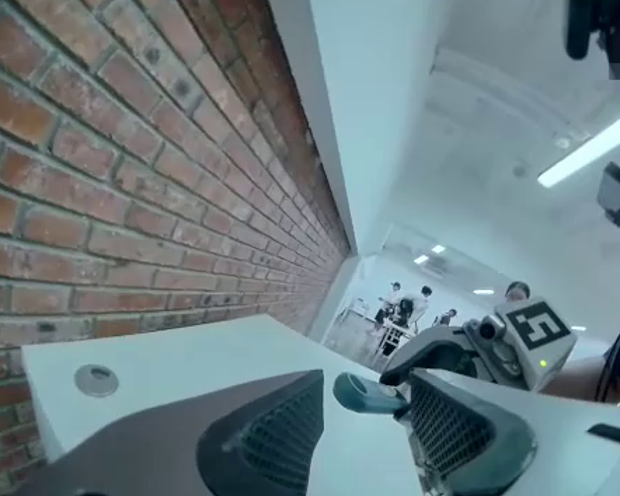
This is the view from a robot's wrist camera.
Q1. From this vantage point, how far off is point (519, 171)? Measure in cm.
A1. 157.8 centimetres

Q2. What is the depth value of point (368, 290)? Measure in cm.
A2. 458.7 centimetres

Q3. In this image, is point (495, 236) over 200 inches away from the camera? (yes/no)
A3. No

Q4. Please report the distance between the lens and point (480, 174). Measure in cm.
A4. 209.5 centimetres

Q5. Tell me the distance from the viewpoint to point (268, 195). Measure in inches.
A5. 28.6 inches

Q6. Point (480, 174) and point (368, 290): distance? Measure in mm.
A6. 3296 millimetres

